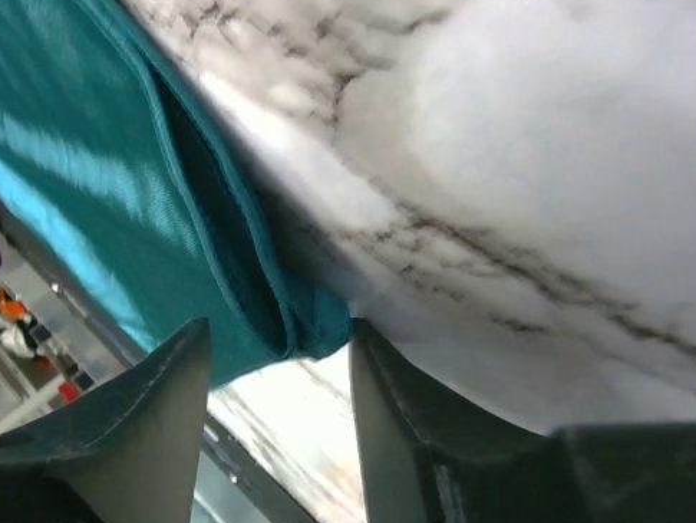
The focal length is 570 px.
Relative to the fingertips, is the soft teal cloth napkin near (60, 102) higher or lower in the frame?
higher

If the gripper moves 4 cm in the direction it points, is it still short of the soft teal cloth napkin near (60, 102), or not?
yes

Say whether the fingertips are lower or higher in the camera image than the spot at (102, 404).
higher

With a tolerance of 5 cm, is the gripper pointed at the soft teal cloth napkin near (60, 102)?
no

